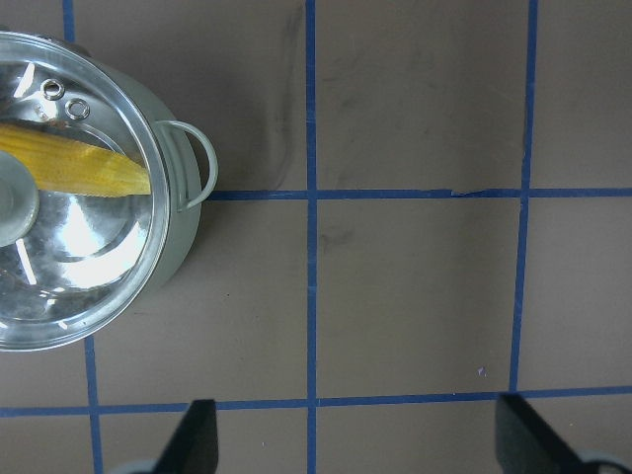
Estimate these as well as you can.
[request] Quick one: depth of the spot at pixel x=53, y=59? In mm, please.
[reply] 339 mm
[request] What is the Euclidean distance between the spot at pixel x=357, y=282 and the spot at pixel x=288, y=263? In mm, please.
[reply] 81 mm
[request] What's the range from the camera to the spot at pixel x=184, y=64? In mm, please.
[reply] 467 mm
